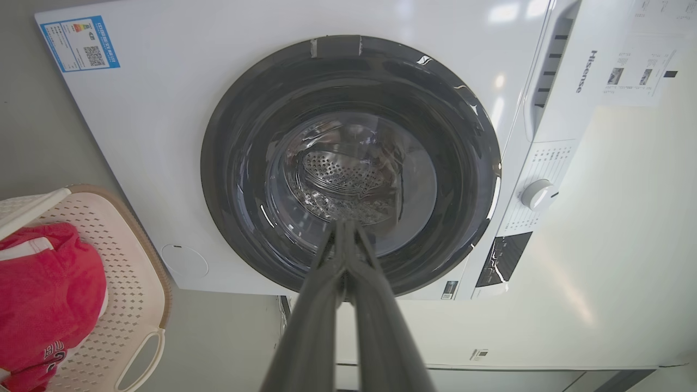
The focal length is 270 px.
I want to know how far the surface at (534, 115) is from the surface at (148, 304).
Straight-line distance, the surface at (534, 115) to the surface at (148, 304): 66.4 cm.
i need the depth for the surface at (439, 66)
Seen from the camera, the surface at (439, 66) lies at a depth of 33.5 cm.
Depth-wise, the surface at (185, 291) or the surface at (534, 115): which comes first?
The surface at (185, 291) and the surface at (534, 115) differ in depth, and the closer of them is the surface at (534, 115).
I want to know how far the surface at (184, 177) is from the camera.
In this image, the depth of the surface at (184, 177) is roughly 45.1 cm.
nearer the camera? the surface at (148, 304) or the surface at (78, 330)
Between the surface at (148, 304) and the surface at (78, 330), the lens is nearest to the surface at (78, 330).
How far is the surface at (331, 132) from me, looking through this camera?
The camera sees the surface at (331, 132) at a depth of 42.5 cm.
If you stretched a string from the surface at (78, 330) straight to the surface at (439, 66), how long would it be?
The 3D distance between the surface at (78, 330) and the surface at (439, 66) comes to 59.9 cm.
